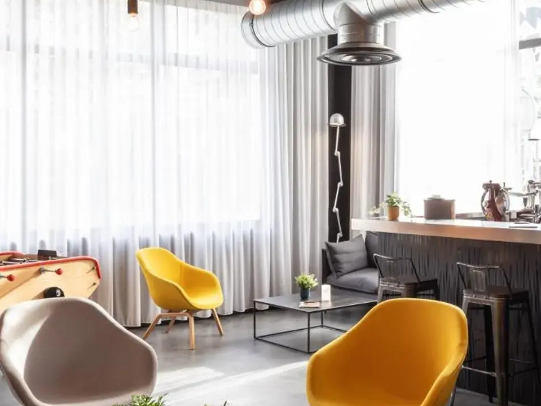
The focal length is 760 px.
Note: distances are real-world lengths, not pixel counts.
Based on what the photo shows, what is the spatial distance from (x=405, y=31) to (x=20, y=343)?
241 inches

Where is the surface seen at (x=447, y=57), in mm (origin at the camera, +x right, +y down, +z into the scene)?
(1977, -1628, 8361)

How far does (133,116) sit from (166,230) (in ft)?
3.73

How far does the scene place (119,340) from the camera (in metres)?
4.06

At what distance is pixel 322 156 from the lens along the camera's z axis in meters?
8.64

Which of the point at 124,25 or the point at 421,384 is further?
the point at 124,25

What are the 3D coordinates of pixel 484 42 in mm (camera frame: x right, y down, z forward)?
(2292, -1713, 7959)

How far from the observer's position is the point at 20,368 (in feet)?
12.5

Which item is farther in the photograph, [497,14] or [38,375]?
[497,14]

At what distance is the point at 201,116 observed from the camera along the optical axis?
25.1ft

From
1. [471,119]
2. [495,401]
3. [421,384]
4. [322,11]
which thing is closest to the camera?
[421,384]

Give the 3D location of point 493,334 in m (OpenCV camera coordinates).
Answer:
(1.35, 0.79, 4.50)

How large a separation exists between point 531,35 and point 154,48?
3.76 m

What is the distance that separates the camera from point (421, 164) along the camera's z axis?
8.68 m

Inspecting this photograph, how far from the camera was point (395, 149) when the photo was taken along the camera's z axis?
8675 mm

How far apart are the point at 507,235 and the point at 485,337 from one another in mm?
778

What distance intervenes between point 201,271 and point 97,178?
4.17 ft

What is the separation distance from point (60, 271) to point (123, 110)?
231cm

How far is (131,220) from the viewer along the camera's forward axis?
7.25 metres

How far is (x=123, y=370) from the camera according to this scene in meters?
4.01

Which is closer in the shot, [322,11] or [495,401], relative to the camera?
[495,401]

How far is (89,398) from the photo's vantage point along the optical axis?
12.6 feet

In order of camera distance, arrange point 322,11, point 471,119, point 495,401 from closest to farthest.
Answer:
point 495,401, point 322,11, point 471,119
